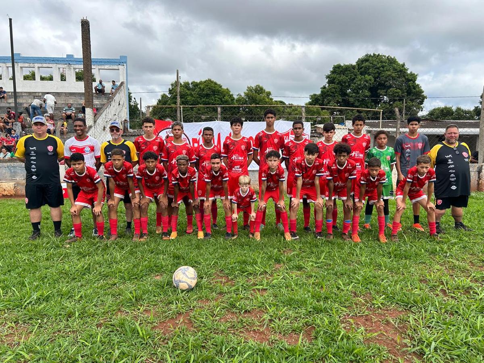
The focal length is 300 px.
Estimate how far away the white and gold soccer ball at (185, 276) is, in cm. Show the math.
Edges: (172, 278), (197, 278)
Actual size ≈ 28.7 cm
Size in pixels = 197 - 172 = 25 px
Depth = focal length * actual size / size in pixels = 300 * 28.7 / 25 = 344.4 cm
